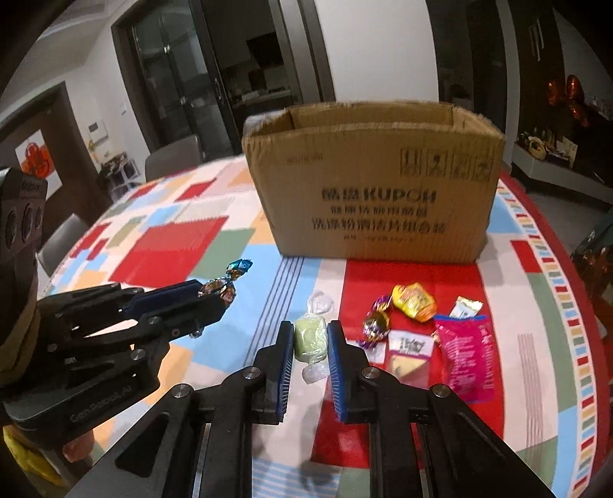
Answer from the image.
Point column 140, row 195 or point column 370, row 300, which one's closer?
point column 370, row 300
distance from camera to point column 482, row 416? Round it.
5 inches
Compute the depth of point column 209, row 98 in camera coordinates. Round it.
49 inches
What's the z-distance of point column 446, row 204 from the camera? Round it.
7 inches
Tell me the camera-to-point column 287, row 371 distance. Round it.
3 inches
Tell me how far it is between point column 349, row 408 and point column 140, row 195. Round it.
39 inches
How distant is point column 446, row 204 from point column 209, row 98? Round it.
69 inches
